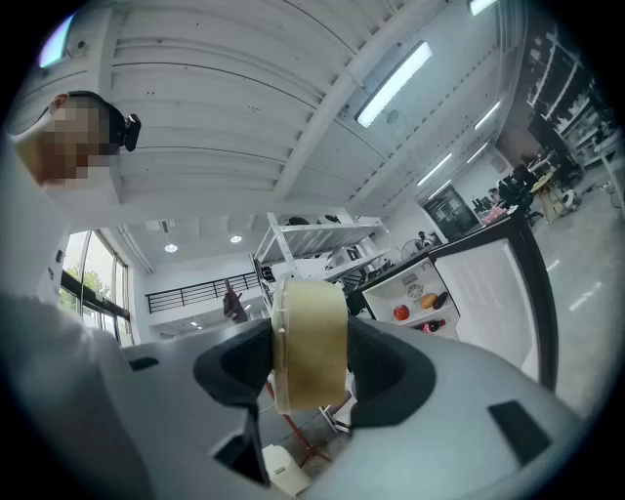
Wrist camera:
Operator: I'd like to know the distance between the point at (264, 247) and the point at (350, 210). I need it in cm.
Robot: roughly 275.8 centimeters
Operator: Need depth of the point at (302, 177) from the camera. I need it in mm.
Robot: Roughly 2081 millimeters from the viewpoint.
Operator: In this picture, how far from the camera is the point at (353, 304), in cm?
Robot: Looks like 117.1 centimeters.
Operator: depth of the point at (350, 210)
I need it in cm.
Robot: It's about 348.1 centimeters away.
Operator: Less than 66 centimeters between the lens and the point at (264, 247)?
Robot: no
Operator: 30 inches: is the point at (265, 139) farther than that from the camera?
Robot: yes
